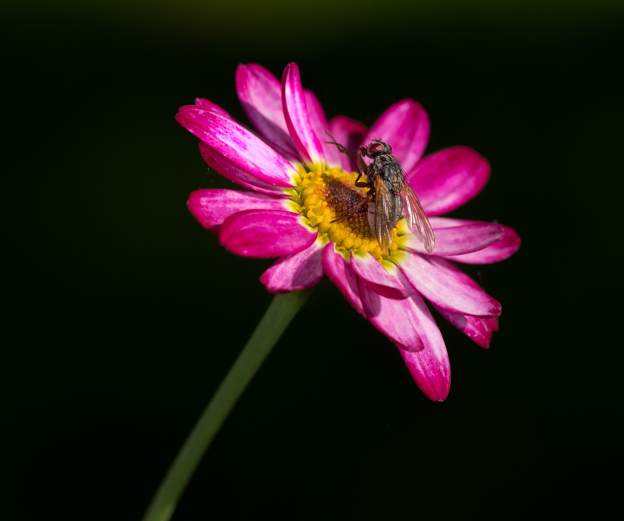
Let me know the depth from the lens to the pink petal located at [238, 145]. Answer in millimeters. 68
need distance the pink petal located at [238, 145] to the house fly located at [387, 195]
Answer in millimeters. 12
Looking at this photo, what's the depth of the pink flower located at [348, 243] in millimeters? 71
